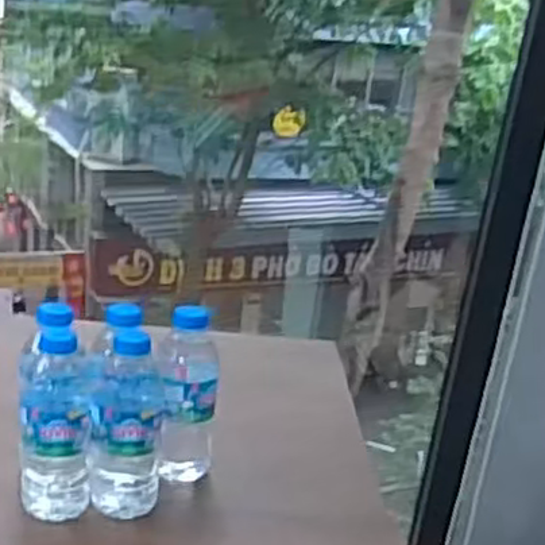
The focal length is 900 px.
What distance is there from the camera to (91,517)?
774mm

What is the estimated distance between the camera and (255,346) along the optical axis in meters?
1.047

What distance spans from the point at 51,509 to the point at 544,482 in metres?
0.808

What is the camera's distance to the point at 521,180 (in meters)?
1.304

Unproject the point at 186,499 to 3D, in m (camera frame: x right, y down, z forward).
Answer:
(-0.079, 0.211, 0.812)

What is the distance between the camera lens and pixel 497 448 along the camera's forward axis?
4.490ft

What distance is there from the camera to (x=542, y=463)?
51.24 inches

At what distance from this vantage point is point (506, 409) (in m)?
1.349

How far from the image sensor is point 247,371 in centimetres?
104.8

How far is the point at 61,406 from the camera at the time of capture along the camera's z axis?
28.45 inches

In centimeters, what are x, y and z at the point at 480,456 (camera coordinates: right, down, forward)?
(31.9, 28.7, 139.6)

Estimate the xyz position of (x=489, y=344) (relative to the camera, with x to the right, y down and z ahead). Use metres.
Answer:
(0.320, 0.112, 1.376)

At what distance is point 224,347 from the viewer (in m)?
1.037
